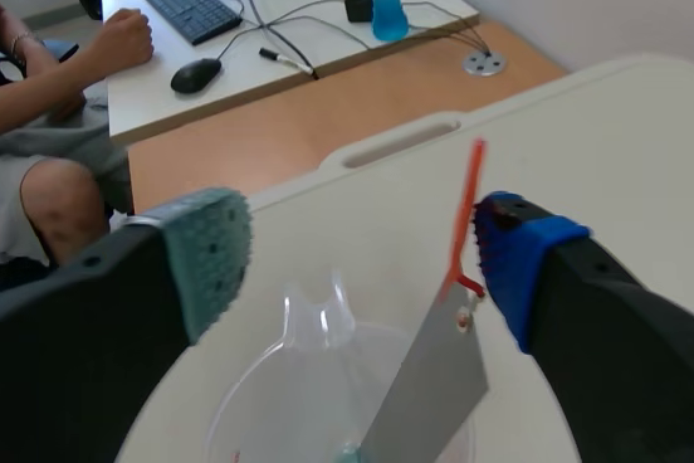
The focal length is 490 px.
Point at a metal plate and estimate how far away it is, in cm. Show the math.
Position in the image: (480, 63)
Edge pixels: (463, 64), (506, 64)
Size in the image = 506 - 463 = 43 px
Real size ≈ 7.2 cm
Distance = focal length * real size / size in the image = 490 * 7.2 / 43 = 82.0 cm
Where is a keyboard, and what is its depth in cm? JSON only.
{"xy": [192, 11], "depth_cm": 103.2}
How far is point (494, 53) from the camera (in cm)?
85.1
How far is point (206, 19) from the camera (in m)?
1.003
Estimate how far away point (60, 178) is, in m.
0.860
